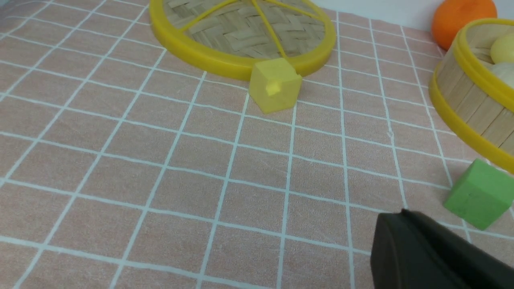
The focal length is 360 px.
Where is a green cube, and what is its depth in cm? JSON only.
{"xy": [478, 194], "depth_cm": 29.3}
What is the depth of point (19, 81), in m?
0.325
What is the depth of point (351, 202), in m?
0.299
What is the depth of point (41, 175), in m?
0.259
